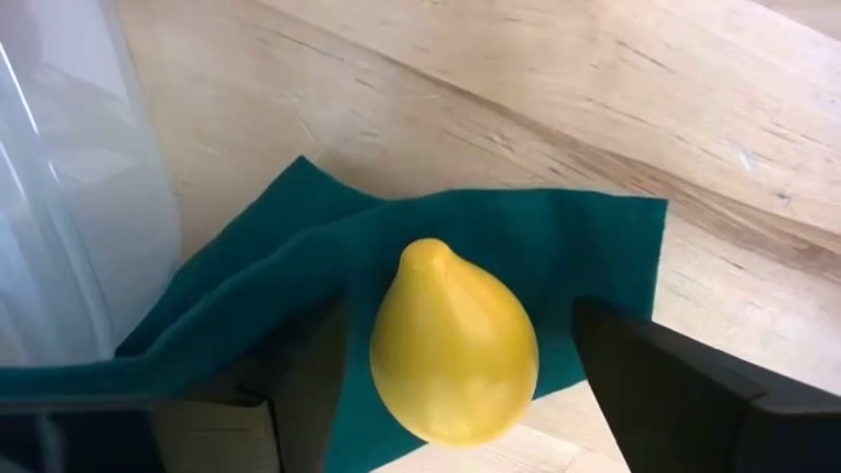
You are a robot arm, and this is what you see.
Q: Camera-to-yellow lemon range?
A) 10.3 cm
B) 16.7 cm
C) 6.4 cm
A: A) 10.3 cm
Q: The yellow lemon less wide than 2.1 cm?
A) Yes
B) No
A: B) No
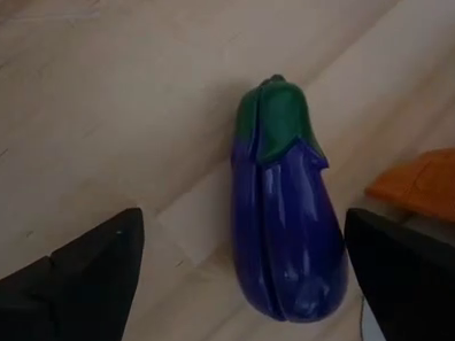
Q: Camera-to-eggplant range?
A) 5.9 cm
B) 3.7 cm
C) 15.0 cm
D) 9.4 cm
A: D) 9.4 cm
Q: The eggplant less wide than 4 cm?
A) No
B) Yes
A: B) Yes
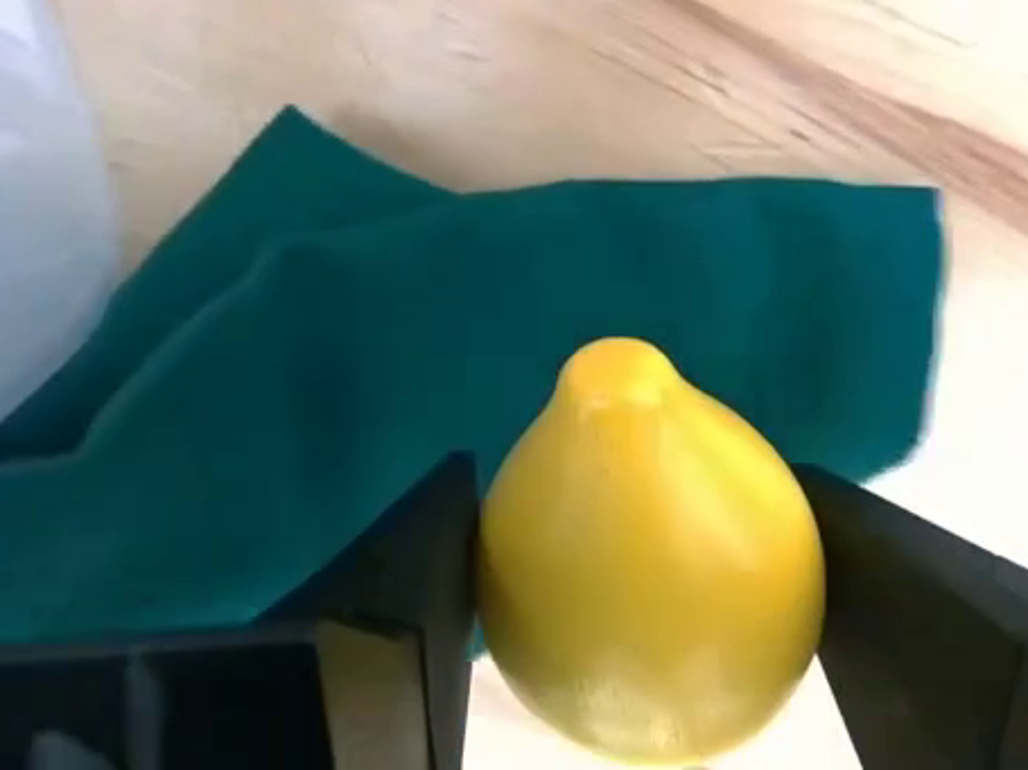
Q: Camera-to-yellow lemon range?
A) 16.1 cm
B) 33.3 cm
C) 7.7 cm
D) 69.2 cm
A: C) 7.7 cm
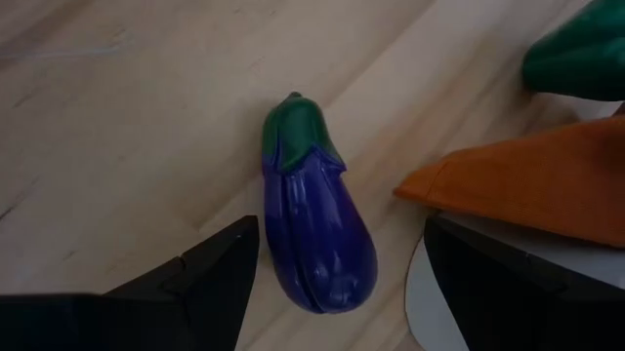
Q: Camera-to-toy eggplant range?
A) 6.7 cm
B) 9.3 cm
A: B) 9.3 cm
